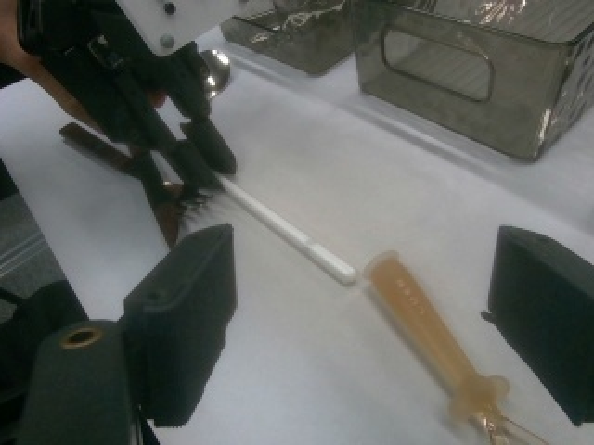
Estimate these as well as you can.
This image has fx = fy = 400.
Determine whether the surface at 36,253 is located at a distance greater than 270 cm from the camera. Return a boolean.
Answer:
false
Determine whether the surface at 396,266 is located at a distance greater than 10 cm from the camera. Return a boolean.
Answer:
true
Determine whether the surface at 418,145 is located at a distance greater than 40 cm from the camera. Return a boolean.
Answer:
false
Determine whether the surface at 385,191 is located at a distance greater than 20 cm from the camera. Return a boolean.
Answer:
true
